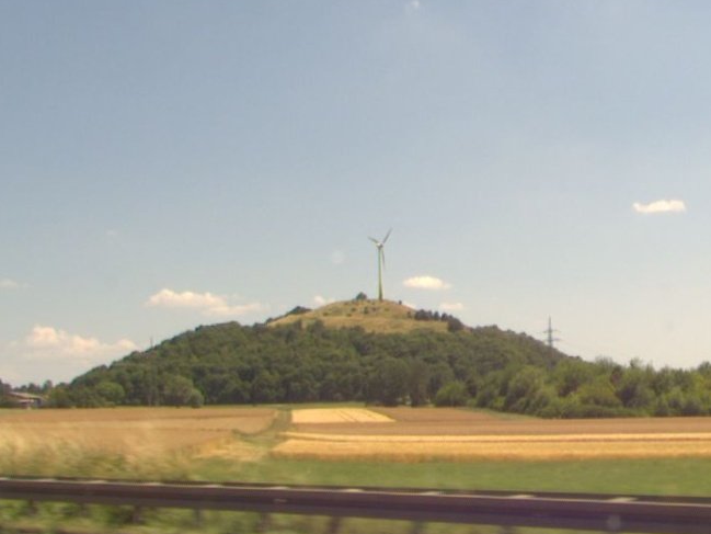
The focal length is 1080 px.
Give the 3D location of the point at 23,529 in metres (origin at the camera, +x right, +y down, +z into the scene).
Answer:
(-4.88, 3.84, 17.16)

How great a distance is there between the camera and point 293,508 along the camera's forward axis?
1357 cm

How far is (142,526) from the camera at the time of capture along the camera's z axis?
52.0 ft

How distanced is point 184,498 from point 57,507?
3514mm

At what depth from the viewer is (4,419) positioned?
28950 mm

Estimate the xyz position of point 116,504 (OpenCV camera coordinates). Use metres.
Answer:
(-3.53, 3.47, 16.97)

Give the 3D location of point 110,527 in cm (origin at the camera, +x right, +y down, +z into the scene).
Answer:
(-344, 363, 1611)

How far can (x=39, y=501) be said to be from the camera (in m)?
18.7

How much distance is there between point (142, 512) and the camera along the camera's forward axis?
16.3 metres

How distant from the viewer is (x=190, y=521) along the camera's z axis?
1564 centimetres

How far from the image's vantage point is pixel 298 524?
14.5m

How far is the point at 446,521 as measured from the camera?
1195cm

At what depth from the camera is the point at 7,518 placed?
17390 mm
